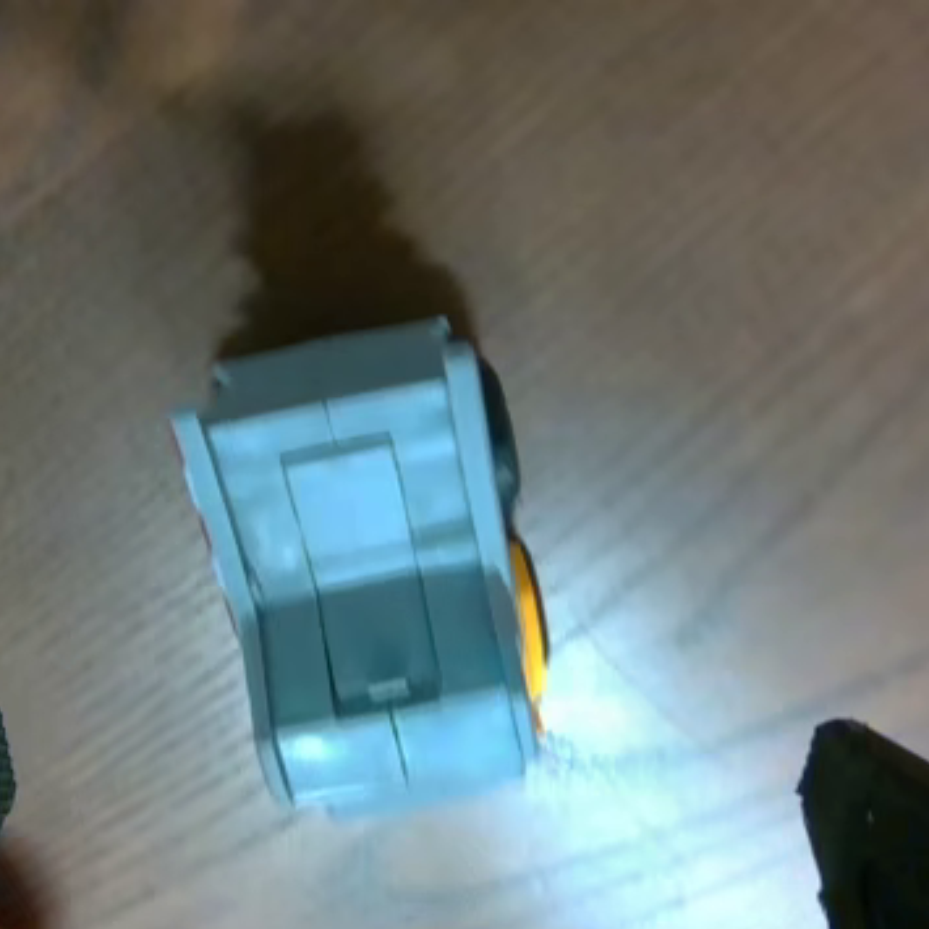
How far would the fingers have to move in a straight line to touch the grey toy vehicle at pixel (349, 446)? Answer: 2.1in
